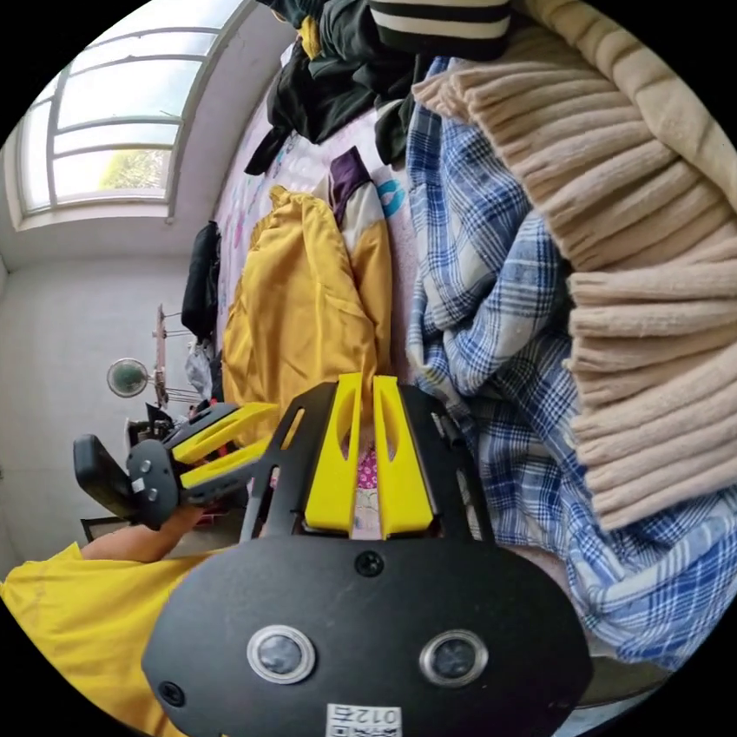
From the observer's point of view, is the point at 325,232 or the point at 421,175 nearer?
the point at 421,175

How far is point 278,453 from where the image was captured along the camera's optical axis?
7.5cm

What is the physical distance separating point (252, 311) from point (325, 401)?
0.253 m

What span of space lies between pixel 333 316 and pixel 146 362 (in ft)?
7.318

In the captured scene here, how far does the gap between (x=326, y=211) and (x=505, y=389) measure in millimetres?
231

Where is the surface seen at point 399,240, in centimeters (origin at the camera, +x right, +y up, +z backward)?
(2.7, 11.0, -19.3)

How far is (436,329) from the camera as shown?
4.97 inches

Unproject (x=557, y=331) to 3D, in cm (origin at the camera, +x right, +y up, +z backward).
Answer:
(7.3, 1.5, -7.7)

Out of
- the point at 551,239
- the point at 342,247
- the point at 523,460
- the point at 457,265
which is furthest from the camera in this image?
the point at 342,247

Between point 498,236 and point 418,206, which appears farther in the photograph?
point 418,206

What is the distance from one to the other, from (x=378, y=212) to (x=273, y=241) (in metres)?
0.189

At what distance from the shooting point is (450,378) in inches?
4.87

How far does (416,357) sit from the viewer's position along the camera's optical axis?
13.0 cm

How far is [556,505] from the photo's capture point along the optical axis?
0.100 metres

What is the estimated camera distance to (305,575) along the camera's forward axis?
0.040 metres

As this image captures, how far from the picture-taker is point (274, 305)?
28.7 centimetres

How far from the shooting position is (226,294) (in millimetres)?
806

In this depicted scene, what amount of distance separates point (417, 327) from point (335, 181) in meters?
0.182

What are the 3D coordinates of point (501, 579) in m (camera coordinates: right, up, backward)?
(0.030, -0.047, -0.037)

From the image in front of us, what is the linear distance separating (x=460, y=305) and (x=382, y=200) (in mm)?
166

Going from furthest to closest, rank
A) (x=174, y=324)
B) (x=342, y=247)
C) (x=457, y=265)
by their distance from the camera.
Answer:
(x=174, y=324)
(x=342, y=247)
(x=457, y=265)

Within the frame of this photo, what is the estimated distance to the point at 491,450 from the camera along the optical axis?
0.127 meters

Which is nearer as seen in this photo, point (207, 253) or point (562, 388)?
point (562, 388)
